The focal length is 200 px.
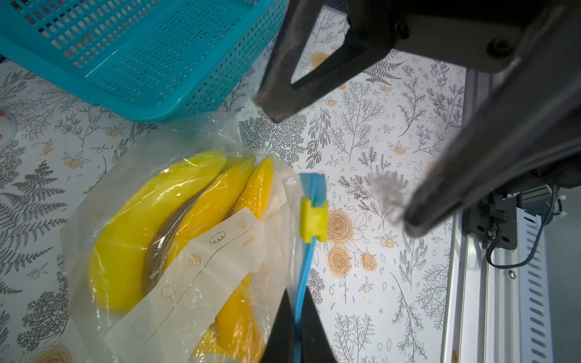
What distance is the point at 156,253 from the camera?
0.581 feet

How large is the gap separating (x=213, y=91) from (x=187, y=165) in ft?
0.372

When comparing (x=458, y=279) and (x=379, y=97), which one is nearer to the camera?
(x=458, y=279)

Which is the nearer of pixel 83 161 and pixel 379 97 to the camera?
pixel 83 161

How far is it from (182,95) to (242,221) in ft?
0.414

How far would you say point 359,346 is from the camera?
0.227m

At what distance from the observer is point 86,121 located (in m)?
0.286

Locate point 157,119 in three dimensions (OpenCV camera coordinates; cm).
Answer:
(-12.4, -5.2, 18.6)

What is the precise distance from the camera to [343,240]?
0.870ft

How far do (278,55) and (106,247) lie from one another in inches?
7.85

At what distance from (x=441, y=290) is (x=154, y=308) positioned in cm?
31.0

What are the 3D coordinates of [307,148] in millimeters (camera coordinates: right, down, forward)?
(21, -44, 306)

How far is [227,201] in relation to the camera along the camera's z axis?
20.2 cm

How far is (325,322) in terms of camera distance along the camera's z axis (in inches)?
9.13

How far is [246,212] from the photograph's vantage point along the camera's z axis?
18.9cm

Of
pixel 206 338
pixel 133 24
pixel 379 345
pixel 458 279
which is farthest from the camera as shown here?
pixel 133 24

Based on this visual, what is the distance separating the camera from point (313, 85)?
86mm
